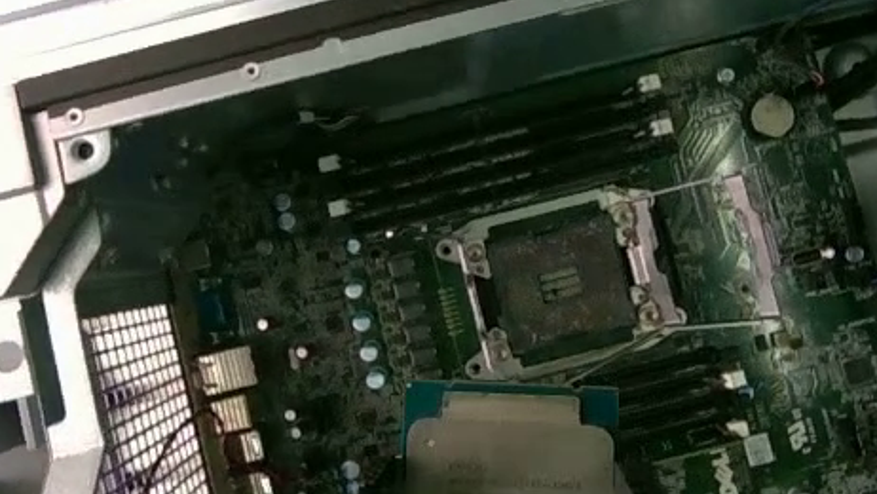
Estimate the real-world distance between the motherboard seen at column 642, row 228 and the CPU socket seen at column 566, row 282.
Answer: 1.6 inches
Edge to edge, how wide is the CPU socket?
Answer: 3.3 inches
